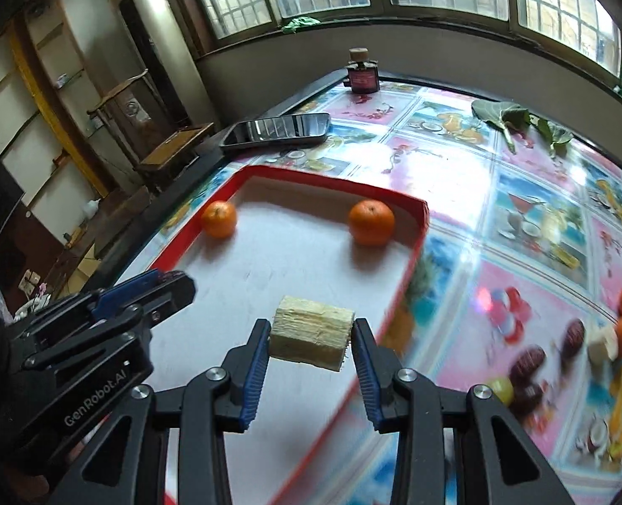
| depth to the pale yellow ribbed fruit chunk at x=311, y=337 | 10.4 centimetres. |
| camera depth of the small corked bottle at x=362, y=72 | 38.2 centimetres. |
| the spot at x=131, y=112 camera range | 108.1 centimetres. |
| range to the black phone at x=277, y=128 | 35.5 centimetres. |
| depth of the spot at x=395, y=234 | 20.5 centimetres. |
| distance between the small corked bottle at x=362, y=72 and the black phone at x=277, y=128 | 20.5 centimetres. |
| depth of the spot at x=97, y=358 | 6.0 centimetres. |
